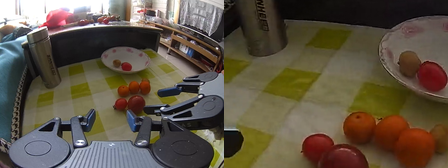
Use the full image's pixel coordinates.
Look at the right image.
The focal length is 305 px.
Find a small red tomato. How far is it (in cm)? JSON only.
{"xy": [317, 147], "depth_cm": 27.0}
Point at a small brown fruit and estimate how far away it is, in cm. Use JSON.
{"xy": [409, 63], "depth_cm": 34.3}
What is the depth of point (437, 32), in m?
0.406
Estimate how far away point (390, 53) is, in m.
0.371
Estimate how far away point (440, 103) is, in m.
0.334
